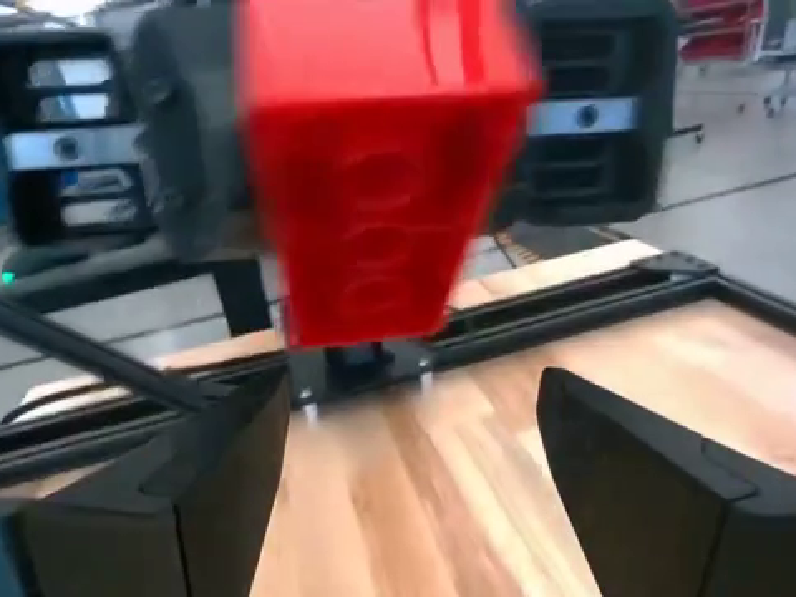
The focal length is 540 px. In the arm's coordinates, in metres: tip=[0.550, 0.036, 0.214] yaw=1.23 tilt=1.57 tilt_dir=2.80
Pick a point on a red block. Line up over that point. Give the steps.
Red block: at (392, 83)
Spot straight below the gripper: below the picture
Offset right in the picture ≈ 0.005 m
Offset up in the picture ≈ -0.028 m (measured parallel to the ground, though from here the point appears above the landing spot)
Picture right, in the arm's axes = (cos(yaw), sin(yaw)) = (cos(1.23), sin(1.23)) = (0.334, 0.942)
Picture up, in the arm's axes = (-sin(yaw), cos(yaw)) = (-0.942, 0.334)
Move = offset right * picture right + offset up * picture up = 0.005 * (0.334, 0.942) + (-0.028) * (-0.942, 0.334) = (0.028, -0.005) m
Goal = tip + move = (0.550, 0.036) + (0.028, -0.005) = (0.578, 0.031) m
Distance to move = sqrt(0.028^2 + (-0.005)^2) = 0.028 m
Lined up to begin with (within 0.02 m)? 0.028 >= 0.02, so no
